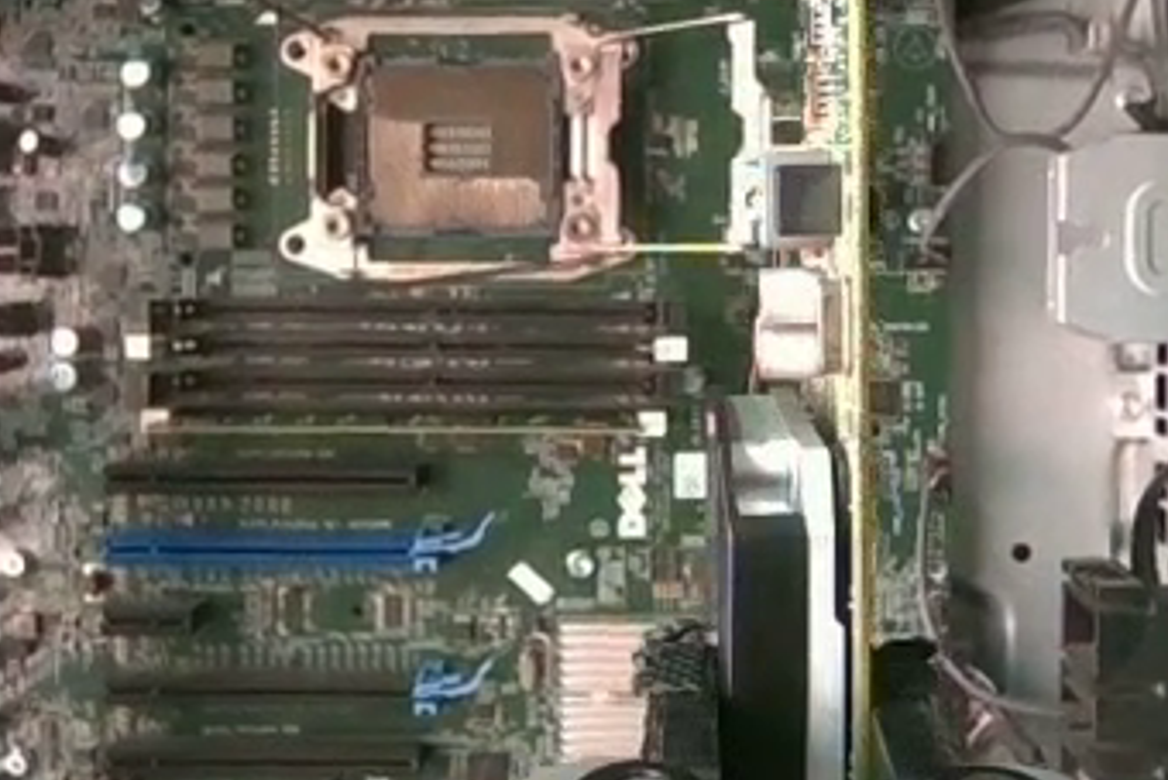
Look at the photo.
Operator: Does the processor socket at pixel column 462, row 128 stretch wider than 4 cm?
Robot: yes
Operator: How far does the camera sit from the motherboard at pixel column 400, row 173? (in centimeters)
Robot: around 39.2 cm
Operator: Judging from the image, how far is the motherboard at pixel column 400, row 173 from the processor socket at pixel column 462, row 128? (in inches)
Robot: around 0.9 in
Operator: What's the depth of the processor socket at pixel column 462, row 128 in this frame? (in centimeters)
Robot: around 39.2 cm
